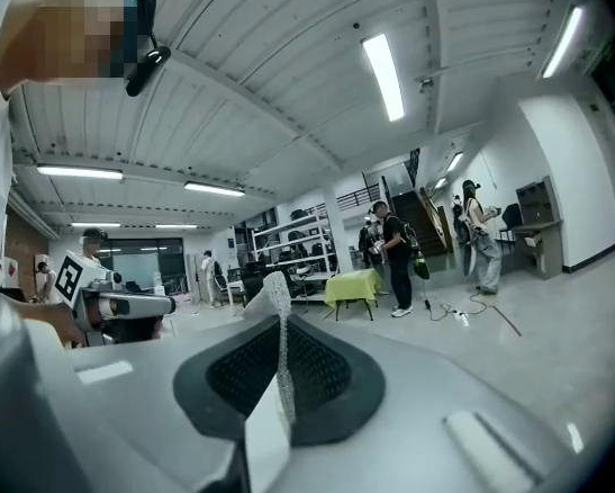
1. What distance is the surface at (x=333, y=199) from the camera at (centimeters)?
roughly 381.1 cm
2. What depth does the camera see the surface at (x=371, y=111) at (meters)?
roughly 2.091 m
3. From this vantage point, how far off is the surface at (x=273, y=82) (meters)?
roughly 1.348 m
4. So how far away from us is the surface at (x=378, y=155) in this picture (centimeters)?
roughly 317.8 cm
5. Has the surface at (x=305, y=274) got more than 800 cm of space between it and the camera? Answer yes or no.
no
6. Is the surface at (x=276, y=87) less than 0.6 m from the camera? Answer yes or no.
no
